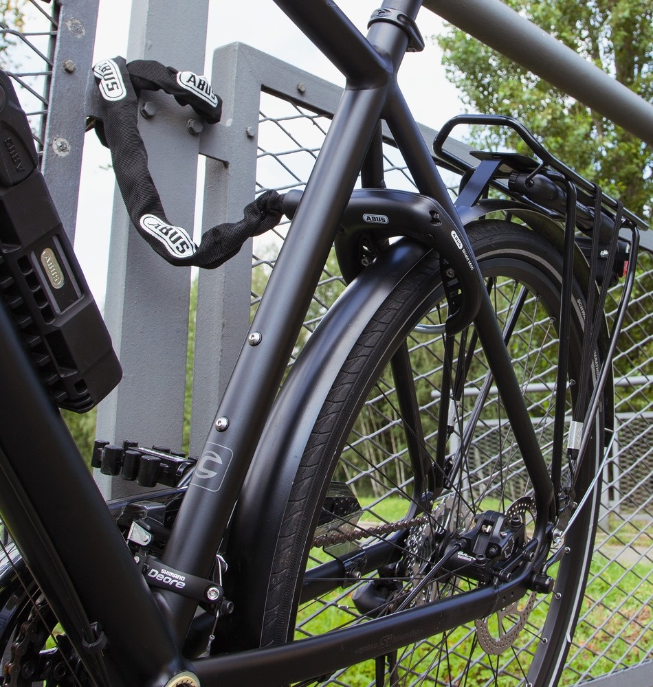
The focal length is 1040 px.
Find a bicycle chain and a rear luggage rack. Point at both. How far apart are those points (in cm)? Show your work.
Bicycle chain: pixel (368, 531), depth ≈ 99.1 cm
Rear luggage rack: pixel (595, 246), depth ≈ 115.7 cm
Offset across the image ≈ 38.5 cm
Depth offset = 115.7 - 99.1 = 16.6 cm
Straight-line distance = √(offset across the image² + depth offset²) = √(38.5² + 16.6²) = 41.9 cm
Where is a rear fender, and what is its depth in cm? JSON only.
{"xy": [293, 440], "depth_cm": 86.9}
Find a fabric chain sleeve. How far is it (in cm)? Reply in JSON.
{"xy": [138, 172], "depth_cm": 96.4}
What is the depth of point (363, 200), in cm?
92.9
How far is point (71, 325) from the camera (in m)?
0.752
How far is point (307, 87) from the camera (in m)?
1.202
